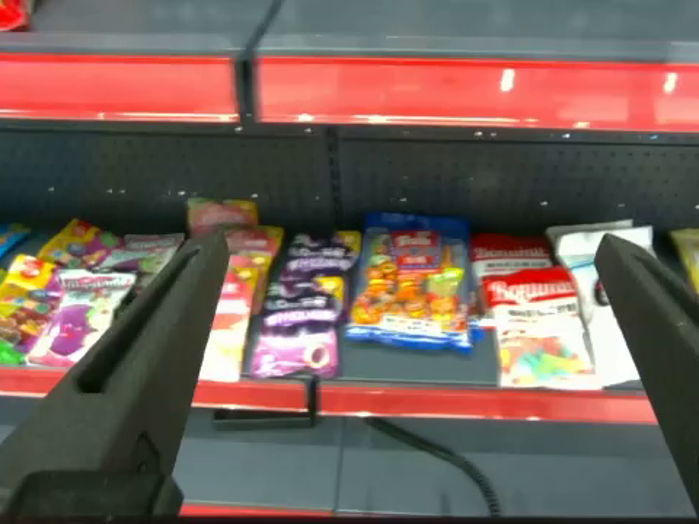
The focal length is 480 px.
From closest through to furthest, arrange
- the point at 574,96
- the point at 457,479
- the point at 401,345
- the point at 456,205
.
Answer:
the point at 574,96 < the point at 401,345 < the point at 456,205 < the point at 457,479

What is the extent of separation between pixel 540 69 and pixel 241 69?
0.184 metres

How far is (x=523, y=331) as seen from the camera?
0.595 metres

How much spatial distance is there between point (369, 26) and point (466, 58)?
0.074 metres

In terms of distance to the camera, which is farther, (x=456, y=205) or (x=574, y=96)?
(x=456, y=205)

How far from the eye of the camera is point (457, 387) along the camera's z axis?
0.573m

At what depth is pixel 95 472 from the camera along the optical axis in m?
0.065

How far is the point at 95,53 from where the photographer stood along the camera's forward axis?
0.316m

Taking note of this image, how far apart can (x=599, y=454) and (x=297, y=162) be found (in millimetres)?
782

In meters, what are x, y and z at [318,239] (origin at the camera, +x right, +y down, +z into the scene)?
(-0.045, -0.033, 0.746)

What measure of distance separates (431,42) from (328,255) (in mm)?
440

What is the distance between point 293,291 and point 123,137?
0.336m

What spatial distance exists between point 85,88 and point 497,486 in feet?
2.872

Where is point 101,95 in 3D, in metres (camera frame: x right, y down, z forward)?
(-0.161, -0.109, 0.325)

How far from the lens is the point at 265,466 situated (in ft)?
2.935

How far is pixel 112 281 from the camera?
0.687 metres

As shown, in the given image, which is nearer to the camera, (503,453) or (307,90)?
(307,90)

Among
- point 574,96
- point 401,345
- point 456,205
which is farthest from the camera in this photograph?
point 456,205

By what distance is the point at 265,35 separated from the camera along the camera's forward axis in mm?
313

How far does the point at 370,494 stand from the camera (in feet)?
2.803

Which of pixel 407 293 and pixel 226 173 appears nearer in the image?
pixel 407 293

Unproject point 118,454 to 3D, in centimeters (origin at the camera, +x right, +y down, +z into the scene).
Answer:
(-3.4, 2.9, 7.3)

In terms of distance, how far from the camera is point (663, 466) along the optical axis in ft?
2.824
